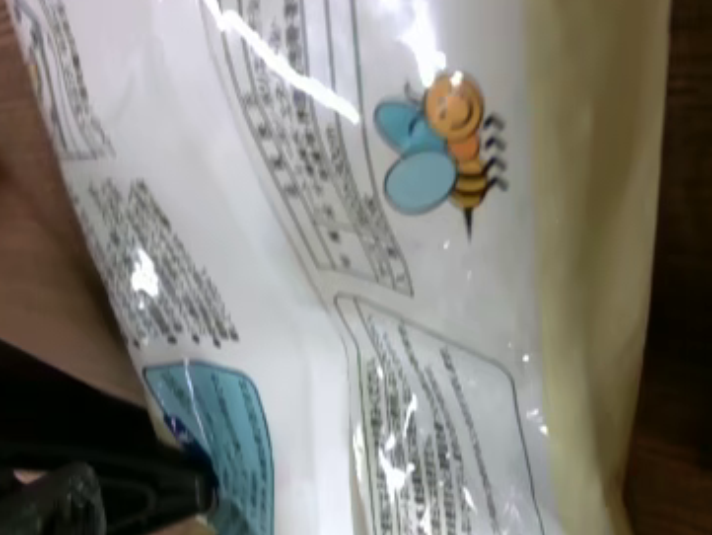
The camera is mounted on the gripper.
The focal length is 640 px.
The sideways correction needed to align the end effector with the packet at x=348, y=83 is 0.3 inches to the left.
